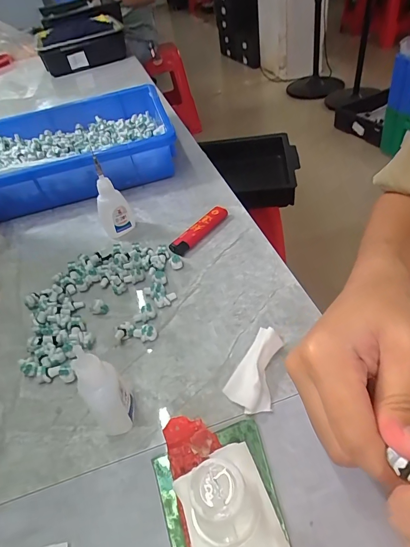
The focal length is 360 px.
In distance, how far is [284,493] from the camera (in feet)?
0.653

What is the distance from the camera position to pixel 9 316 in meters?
0.339

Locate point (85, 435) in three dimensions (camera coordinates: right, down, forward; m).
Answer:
(-0.082, 0.110, 0.243)

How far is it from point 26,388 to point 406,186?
364 mm

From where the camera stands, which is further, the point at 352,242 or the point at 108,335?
the point at 352,242

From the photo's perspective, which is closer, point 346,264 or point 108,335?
point 108,335

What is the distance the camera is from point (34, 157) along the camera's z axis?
508 millimetres

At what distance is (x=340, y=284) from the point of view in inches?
81.97

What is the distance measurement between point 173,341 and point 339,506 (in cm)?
15.4

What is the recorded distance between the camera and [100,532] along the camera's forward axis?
0.656 feet

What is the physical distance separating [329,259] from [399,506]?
6.657 ft

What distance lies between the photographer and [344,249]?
2097mm

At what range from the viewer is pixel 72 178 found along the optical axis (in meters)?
0.447

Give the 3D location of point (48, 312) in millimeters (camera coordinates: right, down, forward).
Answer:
(-139, 35, 316)

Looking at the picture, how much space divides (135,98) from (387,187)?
18.14 inches

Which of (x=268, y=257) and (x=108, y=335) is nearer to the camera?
(x=108, y=335)

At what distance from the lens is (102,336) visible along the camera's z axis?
30.5cm

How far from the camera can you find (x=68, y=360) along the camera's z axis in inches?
11.31

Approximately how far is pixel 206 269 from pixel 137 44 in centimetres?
197.7

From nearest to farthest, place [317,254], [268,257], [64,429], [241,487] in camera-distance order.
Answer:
[241,487] → [64,429] → [268,257] → [317,254]

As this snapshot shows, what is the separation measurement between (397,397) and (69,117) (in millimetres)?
621

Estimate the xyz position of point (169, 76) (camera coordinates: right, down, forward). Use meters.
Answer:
(-0.241, -1.340, 2.418)

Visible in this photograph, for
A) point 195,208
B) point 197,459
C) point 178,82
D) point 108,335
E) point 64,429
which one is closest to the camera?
point 197,459
